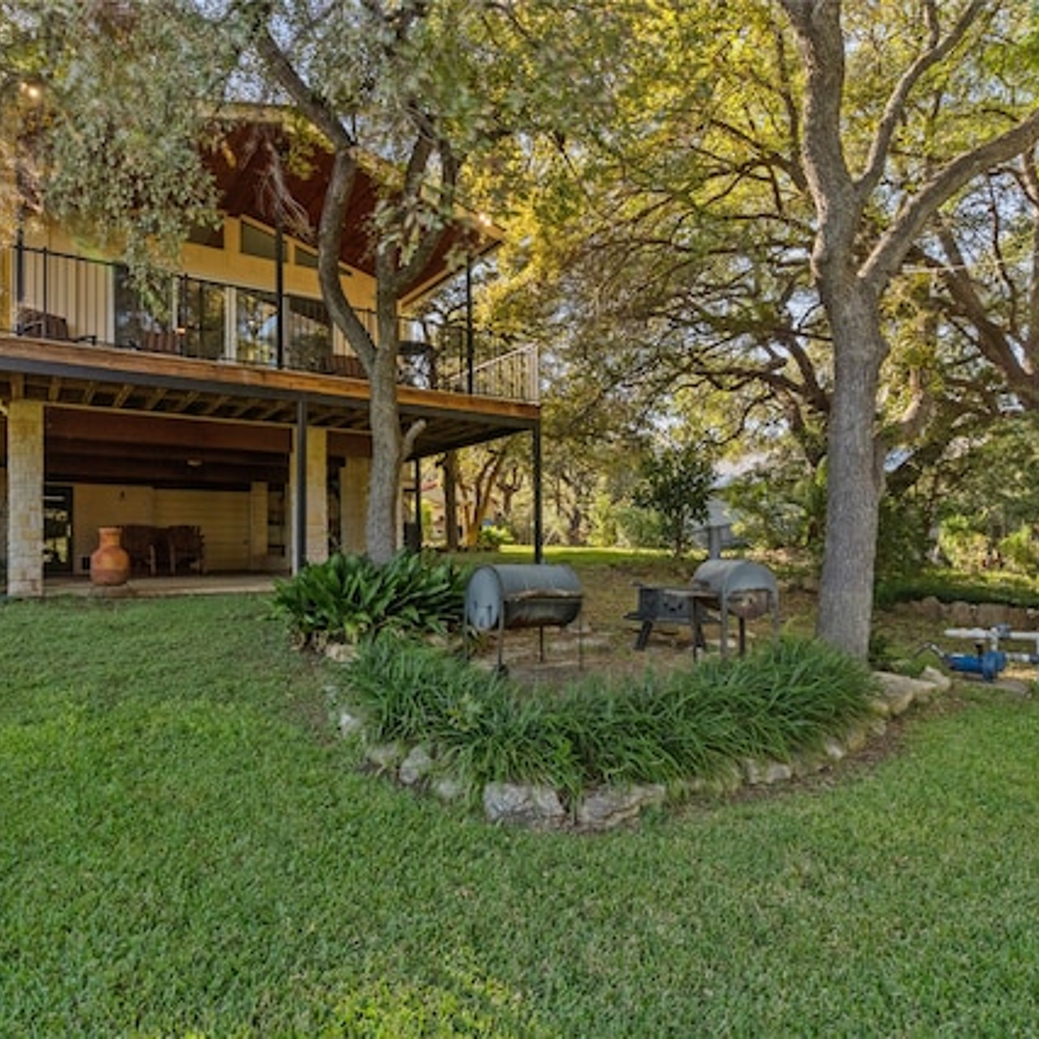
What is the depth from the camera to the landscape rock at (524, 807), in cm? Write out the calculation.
Edge pixels: (482, 803), (565, 808)
Physical size across the view ≈ 40.6 cm
Apparent size = √((565 - 482)² + (808 - 803)²) = 83 px
Focal length ≈ 710 px
Depth = focal length · physical size / apparent size = 710 · 40.6 / 83 = 347.3 cm
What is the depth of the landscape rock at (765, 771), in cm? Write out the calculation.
Edge pixels: (744, 773), (793, 773)
Physical size across the view ≈ 27.1 cm
Apparent size = 793 - 744 = 49 px
Depth = focal length · physical size / apparent size = 710 · 27.1 / 49 = 392.7 cm
